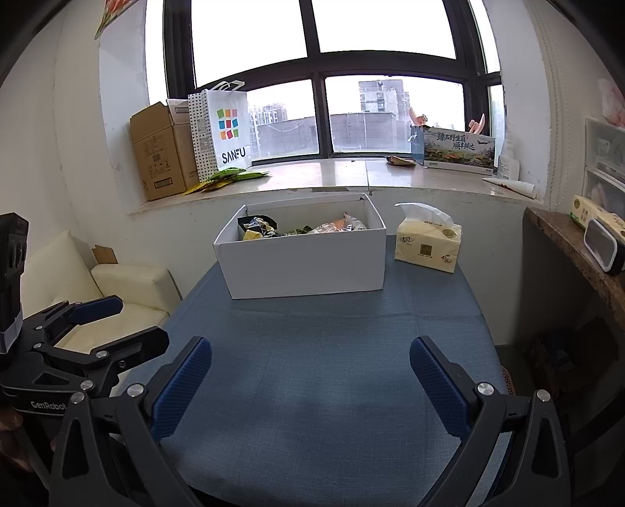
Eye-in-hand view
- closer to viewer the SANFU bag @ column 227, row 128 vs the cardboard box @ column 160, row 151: cardboard box
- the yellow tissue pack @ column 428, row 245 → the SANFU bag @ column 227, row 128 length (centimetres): 91.5
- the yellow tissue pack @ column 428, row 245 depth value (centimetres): 43.0
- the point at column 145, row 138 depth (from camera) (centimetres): 68.2
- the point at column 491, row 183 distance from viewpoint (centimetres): 57.1
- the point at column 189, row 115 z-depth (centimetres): 71.9
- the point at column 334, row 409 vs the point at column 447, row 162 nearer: point at column 334, row 409
